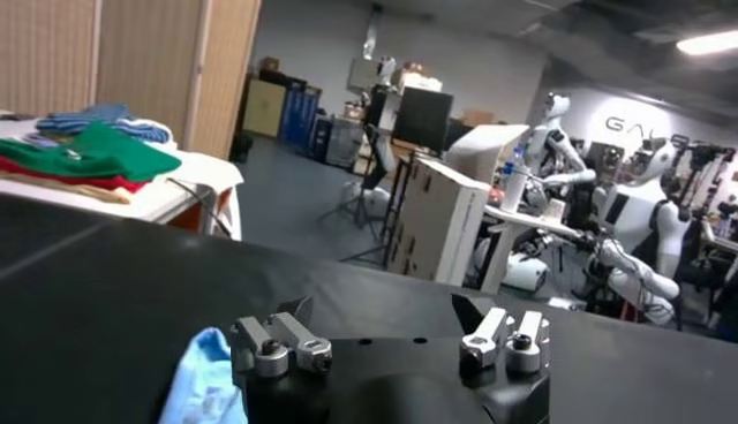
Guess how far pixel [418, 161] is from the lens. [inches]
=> It's about 75.6in away.
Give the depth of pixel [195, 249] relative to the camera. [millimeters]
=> I'd say 548mm.
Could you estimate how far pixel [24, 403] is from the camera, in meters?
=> Roughly 0.270m.
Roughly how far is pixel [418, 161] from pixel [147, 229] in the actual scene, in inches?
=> Best guess: 59.0in.
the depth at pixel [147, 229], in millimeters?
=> Roughly 569mm from the viewpoint.
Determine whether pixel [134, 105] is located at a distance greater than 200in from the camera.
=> no
